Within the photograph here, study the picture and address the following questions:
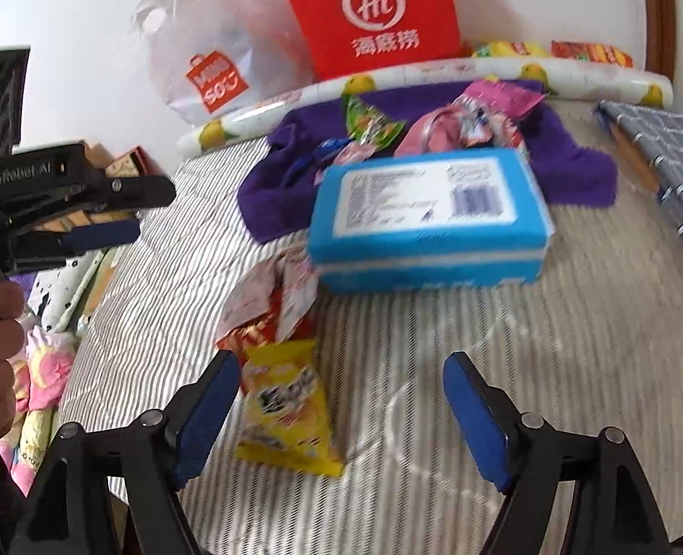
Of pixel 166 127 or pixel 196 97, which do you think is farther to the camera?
pixel 166 127

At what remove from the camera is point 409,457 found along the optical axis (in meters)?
0.161

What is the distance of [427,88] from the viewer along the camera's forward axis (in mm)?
353

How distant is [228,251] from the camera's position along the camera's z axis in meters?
0.316

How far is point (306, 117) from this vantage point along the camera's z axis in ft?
1.314

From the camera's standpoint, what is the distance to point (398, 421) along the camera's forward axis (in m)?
0.175

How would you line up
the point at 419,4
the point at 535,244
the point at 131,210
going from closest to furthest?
the point at 131,210 < the point at 535,244 < the point at 419,4

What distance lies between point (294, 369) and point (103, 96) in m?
0.884

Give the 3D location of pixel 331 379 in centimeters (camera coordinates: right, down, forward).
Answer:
(-0.7, 6.8, 20.4)

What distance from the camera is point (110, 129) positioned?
0.636 metres

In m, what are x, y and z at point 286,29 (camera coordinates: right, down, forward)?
(-0.093, -0.414, 0.404)

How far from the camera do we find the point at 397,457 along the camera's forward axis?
16.2cm

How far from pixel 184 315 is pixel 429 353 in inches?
8.83

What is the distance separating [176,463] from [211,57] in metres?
0.512

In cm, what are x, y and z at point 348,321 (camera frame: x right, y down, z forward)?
(0.5, 3.1, 22.5)

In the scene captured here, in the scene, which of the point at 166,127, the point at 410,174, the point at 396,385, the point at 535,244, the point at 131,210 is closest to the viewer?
the point at 131,210

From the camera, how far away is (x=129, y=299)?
1.061 feet

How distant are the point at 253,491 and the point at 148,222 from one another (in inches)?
16.66

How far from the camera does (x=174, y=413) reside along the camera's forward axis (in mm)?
74

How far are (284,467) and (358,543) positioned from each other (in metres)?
0.069

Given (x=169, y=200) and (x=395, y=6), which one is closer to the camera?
(x=169, y=200)

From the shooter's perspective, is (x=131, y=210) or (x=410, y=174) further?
(x=410, y=174)

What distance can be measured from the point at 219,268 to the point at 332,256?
154 millimetres
